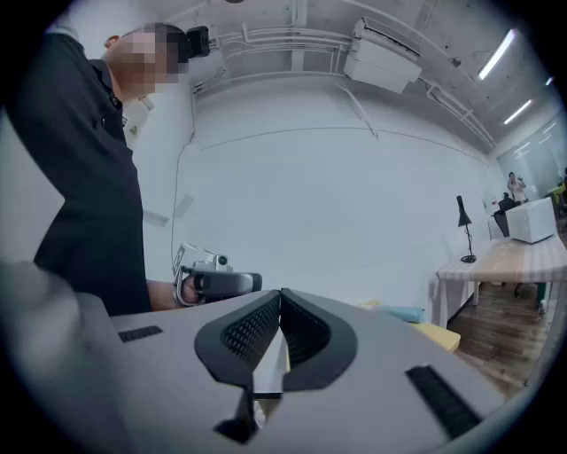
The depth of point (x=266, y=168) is 36.1in.
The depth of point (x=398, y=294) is 29.0in.
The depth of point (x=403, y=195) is 34.9in.
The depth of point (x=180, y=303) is 6.6in.
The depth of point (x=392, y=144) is 39.2in.
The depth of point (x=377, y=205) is 34.2in.
